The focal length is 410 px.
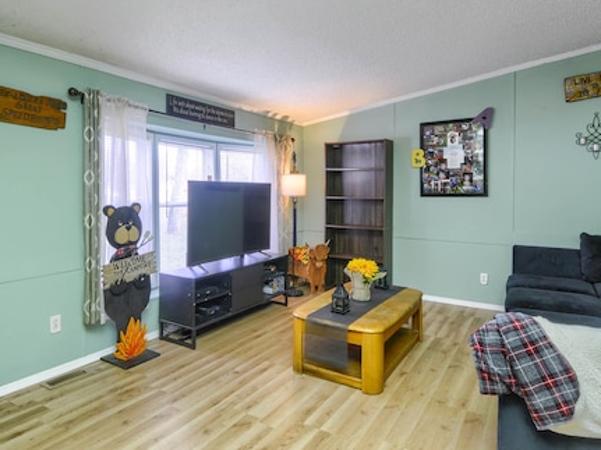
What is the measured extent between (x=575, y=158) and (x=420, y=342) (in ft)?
7.45

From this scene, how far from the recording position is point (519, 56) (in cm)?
368

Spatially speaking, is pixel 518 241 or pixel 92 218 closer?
pixel 92 218

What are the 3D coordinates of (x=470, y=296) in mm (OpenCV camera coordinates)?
(1810, 757, 4398)

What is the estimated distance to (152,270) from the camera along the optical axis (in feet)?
10.2

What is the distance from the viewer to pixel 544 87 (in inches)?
154

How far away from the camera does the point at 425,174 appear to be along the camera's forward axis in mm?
4566

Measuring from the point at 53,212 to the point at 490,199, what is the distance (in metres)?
3.95

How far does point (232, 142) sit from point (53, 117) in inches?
78.7

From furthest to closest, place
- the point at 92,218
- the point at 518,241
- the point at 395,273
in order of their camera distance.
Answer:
1. the point at 395,273
2. the point at 518,241
3. the point at 92,218

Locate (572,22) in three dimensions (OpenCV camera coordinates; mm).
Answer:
(1984, -1481, 3024)

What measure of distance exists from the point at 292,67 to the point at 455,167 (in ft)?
6.99

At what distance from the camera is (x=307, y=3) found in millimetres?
2323

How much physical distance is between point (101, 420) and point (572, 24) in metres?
4.11

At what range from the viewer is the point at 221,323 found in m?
3.76

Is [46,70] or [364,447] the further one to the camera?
[46,70]

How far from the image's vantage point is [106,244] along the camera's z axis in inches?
115

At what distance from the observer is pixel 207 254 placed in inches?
138

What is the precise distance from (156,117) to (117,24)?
105cm

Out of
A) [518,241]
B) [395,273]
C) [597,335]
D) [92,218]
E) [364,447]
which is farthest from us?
[395,273]

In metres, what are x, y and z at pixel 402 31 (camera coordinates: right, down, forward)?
(0.70, -1.35, 2.84)

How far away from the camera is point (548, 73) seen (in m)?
3.90

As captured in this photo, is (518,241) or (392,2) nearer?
(392,2)
